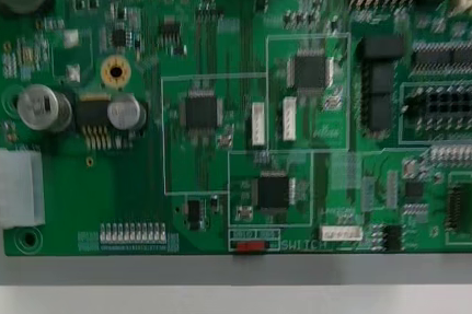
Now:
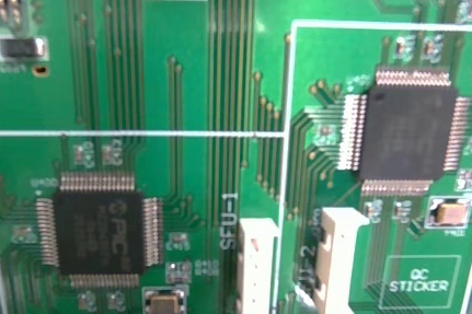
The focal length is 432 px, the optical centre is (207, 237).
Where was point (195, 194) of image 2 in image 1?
[235, 97]
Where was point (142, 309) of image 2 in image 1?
[216, 144]
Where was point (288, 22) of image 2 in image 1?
[265, 37]
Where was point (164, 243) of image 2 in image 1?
[224, 116]
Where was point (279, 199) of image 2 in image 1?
[266, 98]
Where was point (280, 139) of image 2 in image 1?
[265, 76]
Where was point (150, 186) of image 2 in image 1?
[219, 94]
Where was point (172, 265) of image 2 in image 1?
[227, 125]
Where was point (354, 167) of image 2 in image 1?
[292, 85]
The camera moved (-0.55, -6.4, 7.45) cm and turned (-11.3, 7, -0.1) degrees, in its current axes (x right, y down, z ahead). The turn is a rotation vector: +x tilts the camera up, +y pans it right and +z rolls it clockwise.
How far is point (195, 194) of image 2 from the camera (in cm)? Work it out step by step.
Match in image 1: (235, 97)
Lens distortion: small
Corrected for the turn = (235, 97) rotated by (11.3, -7, 0.1) degrees = (182, -5)
Parallax in y = -5 − 194 = -199 px
Pixels from centre = -5 − 237 = -242 px
Depth = (focal length × move down − pixels from centre × move ahead) / parallax = (432 × (-6.4) − (-242) × 7.45) / (-199) = (-2764.8 − (-1802.9)) / (-199) = -961.9 / (-199) = 4.8 cm
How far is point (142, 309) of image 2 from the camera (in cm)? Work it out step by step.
Match in image 1: (216, 144)
Lens distortion: small
Corrected for the turn = (216, 144) rotated by (11.3, -7, 0.1) degrees = (162, 49)
Parallax in y = 49 − 309 = -260 px
Pixels from centre = 49 − 237 = -188 px
Depth = (focal length × move down − pixels from centre × move ahead) / parallax = (432 × (-6.4) − (-188) × 7.45) / (-260) = (-2764.8 − (-1400.6)) / (-260) = -1364.2 / (-260) = 5.2 cm
